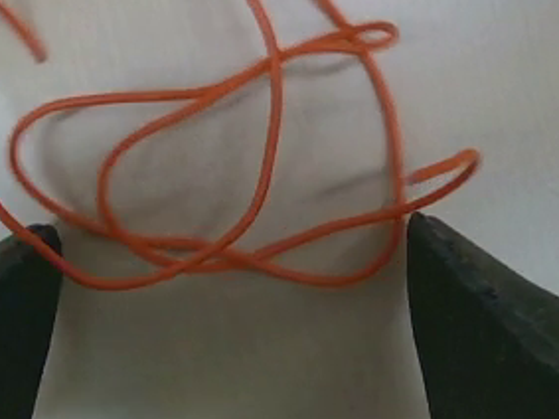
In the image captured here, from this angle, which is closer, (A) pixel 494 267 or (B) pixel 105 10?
(A) pixel 494 267

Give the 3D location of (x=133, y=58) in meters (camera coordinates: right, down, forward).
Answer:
(-0.029, -0.030, 0.152)

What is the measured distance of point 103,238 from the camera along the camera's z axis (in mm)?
156

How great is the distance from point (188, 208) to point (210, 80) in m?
0.03

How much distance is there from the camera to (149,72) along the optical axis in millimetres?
153

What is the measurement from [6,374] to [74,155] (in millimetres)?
48

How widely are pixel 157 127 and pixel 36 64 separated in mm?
27

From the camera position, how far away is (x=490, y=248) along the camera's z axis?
0.16m

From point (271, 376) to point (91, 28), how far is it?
3.11 inches

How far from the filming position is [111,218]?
154mm

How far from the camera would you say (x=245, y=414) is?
6.46 inches

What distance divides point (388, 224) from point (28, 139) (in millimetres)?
74

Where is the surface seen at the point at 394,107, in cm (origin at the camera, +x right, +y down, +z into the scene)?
(2.3, -2.0, 15.6)

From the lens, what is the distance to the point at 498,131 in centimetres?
16.0

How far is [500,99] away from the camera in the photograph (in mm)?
159

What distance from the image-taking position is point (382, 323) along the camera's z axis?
16.3cm

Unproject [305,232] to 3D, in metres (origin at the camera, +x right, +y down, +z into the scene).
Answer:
(0.005, 0.004, 0.159)

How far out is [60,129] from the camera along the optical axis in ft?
0.50

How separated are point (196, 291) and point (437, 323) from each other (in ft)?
0.16

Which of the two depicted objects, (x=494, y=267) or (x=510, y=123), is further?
(x=510, y=123)
